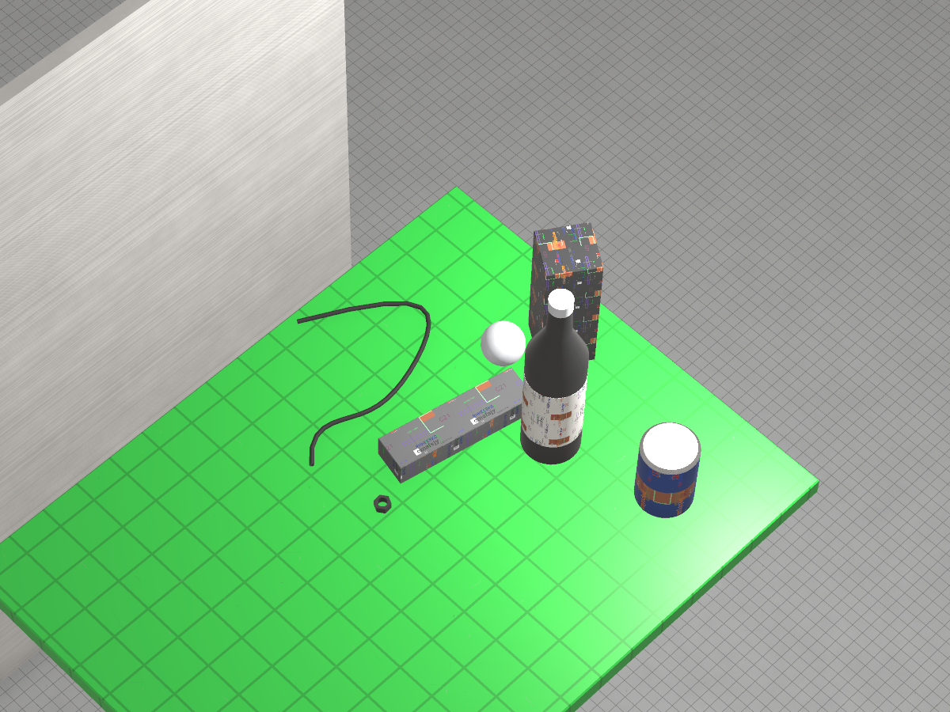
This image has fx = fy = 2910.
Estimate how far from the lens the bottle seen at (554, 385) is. 3.43 meters.
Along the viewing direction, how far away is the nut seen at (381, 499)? 3.54 meters.
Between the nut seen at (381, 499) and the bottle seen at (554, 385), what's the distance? 0.27 meters.
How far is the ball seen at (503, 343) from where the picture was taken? 3.62 meters.
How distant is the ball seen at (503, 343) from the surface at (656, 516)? 0.29 meters.
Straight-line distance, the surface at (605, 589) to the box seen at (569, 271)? 0.38 meters.
